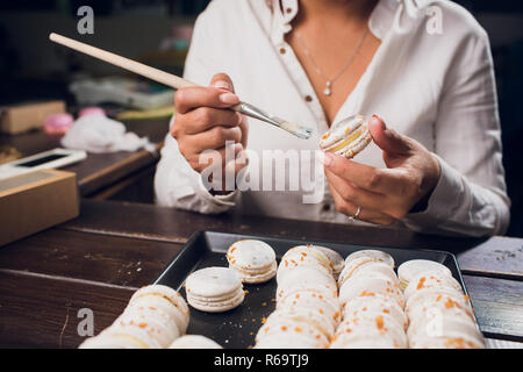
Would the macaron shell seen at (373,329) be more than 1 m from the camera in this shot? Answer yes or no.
No.

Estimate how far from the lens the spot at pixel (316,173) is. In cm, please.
74.7 cm.

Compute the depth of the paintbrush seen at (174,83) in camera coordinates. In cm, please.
56.9 cm.

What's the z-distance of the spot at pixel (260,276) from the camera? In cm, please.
54.3 cm.

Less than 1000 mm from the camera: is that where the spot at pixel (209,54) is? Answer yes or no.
Yes.

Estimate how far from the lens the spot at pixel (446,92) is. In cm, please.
74.8 cm.

